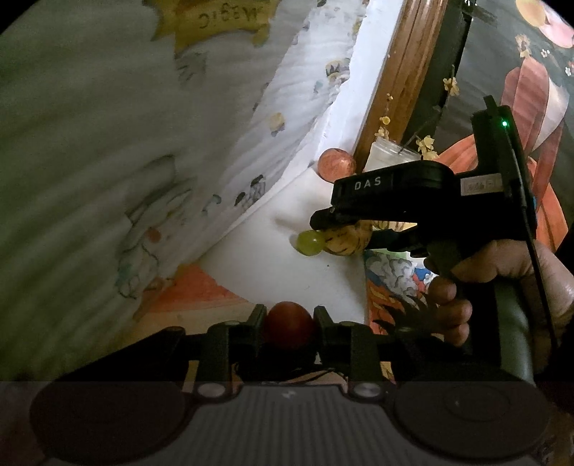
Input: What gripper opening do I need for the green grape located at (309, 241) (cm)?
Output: 2.6 cm
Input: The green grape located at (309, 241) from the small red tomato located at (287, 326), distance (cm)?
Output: 11.6 cm
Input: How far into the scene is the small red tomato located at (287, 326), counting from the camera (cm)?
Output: 13.6 cm
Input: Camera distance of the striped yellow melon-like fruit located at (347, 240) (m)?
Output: 0.242 m
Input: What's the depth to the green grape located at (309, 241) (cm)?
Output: 24.1 cm
